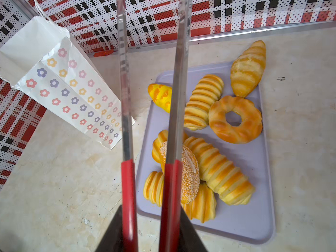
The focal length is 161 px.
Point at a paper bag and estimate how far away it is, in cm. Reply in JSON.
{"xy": [65, 91], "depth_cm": 30.5}
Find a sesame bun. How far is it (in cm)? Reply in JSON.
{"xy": [190, 167], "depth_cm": 27.5}
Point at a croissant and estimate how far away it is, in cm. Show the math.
Position in the image: (247, 67)
Edge pixels: (238, 57), (260, 79)
Size in the image = √((260 - 238)² + (79 - 57)²) = 31 px
Real size ≈ 6.8 cm
Depth = focal length · real size / size in the image = 161 · 6.8 / 31 = 35.3 cm
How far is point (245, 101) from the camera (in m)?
0.344
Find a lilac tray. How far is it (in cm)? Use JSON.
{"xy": [247, 223], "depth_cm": 27.8}
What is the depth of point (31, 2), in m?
0.630
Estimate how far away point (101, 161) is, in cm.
46.0
